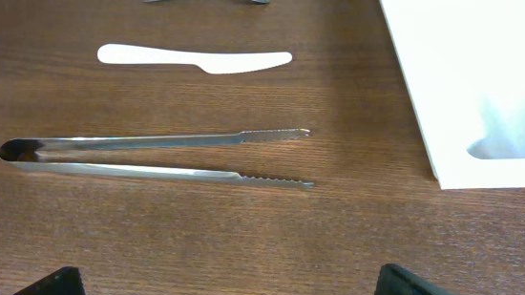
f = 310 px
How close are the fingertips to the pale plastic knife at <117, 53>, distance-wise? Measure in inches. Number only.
10.3

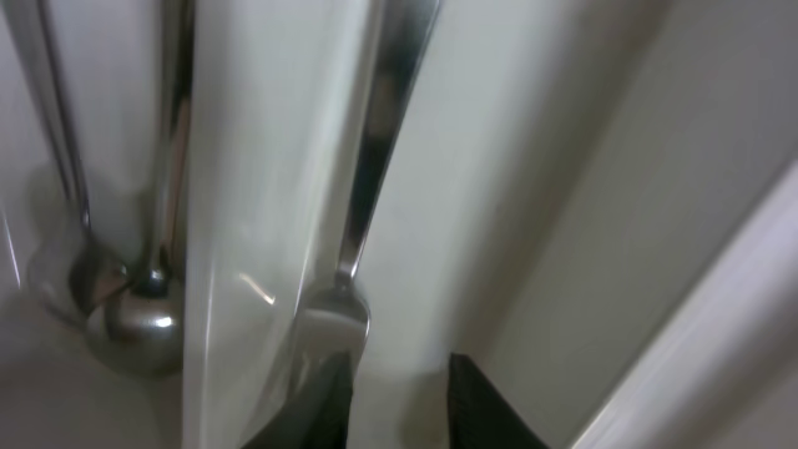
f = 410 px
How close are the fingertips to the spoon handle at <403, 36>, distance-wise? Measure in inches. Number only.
3.3

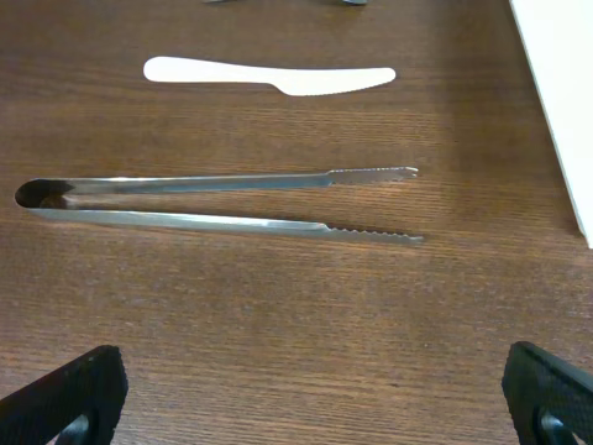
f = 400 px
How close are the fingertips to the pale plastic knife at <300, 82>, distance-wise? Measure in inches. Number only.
8.4

